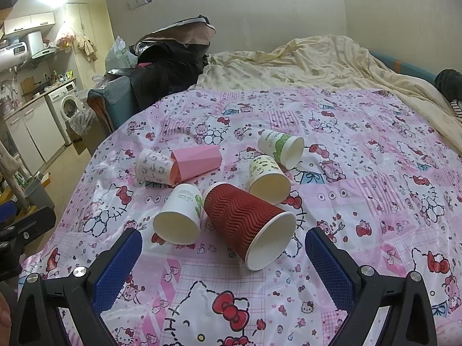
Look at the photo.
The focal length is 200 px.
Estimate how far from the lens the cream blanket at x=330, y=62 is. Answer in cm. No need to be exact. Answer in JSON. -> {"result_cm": 107}
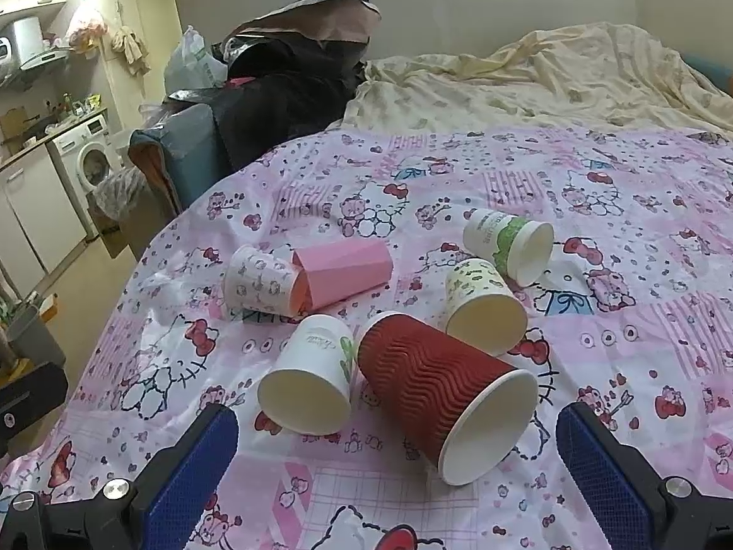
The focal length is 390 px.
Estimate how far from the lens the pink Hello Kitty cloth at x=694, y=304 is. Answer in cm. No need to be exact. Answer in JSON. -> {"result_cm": 31}
